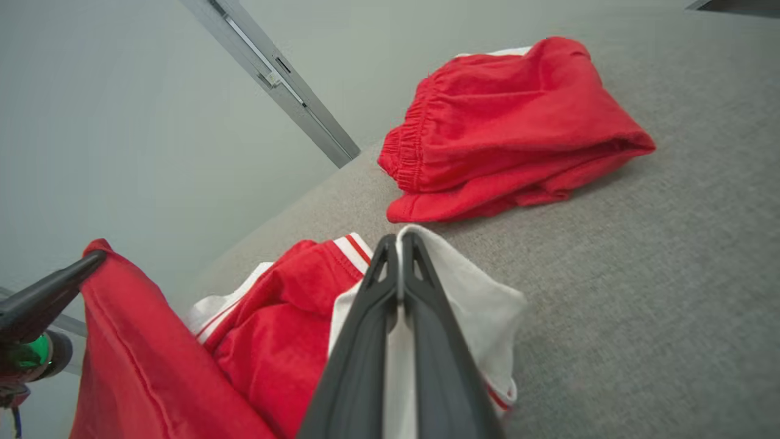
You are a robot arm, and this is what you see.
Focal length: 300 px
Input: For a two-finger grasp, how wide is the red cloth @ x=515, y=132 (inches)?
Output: About 6.0in.
